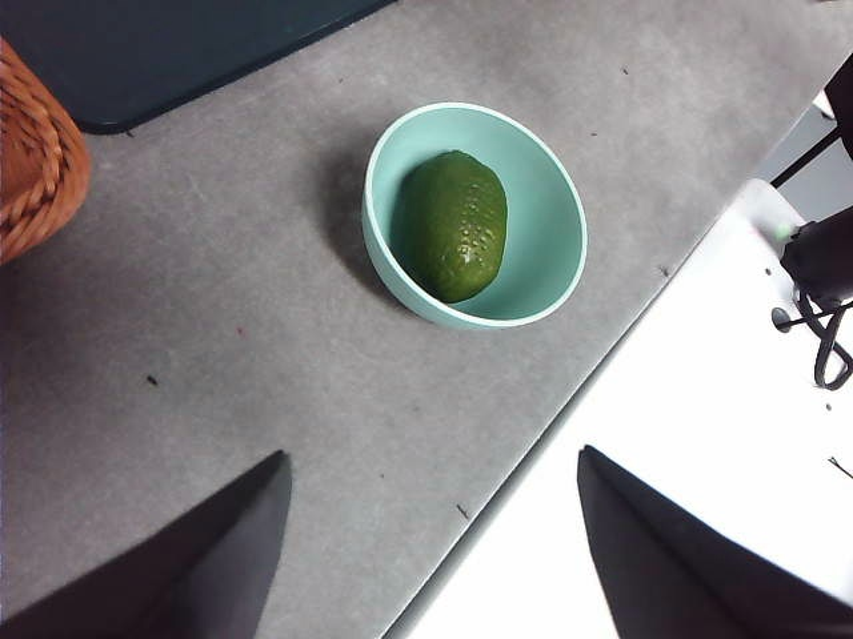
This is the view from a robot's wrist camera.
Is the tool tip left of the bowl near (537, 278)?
Yes.

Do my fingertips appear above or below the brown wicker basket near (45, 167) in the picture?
Below.

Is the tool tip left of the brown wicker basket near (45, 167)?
No.

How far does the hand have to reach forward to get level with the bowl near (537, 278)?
About 20.9 cm.

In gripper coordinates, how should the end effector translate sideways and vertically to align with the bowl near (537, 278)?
Right by 5.4 cm, down by 2.2 cm.

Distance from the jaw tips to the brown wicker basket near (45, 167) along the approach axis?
About 11.6 cm.

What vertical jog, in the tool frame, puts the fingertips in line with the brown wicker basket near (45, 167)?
Up by 4.7 cm.

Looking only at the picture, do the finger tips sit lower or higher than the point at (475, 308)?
Lower.

